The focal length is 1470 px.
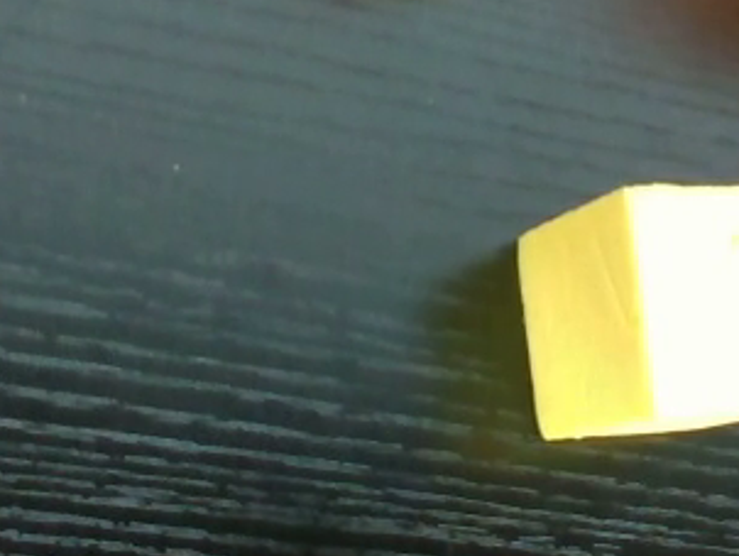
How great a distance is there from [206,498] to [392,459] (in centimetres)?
3.3

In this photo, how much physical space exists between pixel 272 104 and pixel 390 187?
2.5cm

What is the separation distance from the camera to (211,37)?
0.824ft

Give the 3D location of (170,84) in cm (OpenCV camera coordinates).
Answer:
(-3.3, -3.2, 24.6)

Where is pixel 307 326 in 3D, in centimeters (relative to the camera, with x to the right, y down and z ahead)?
(-1.0, 0.8, 24.5)

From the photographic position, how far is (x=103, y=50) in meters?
0.242

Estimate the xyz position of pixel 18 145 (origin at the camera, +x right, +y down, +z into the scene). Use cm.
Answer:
(-5.4, -2.0, 23.2)

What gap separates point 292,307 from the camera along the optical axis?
0.245m

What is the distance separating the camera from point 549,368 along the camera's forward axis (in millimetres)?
255

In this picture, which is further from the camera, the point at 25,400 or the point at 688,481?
the point at 688,481

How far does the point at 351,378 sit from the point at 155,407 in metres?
0.034

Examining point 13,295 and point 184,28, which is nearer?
point 13,295

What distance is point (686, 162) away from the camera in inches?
11.36

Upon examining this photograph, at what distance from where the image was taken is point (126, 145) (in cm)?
24.0

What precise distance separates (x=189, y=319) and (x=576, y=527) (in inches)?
3.07

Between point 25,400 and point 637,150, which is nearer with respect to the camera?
point 25,400

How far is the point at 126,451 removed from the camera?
22.7 cm

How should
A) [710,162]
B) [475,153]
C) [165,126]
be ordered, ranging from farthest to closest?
[710,162] > [475,153] > [165,126]

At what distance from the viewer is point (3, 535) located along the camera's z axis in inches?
8.54

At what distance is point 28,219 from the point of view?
0.230m

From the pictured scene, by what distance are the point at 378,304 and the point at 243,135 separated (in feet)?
0.119

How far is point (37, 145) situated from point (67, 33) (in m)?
0.020

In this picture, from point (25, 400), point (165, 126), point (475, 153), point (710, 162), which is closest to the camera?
point (25, 400)
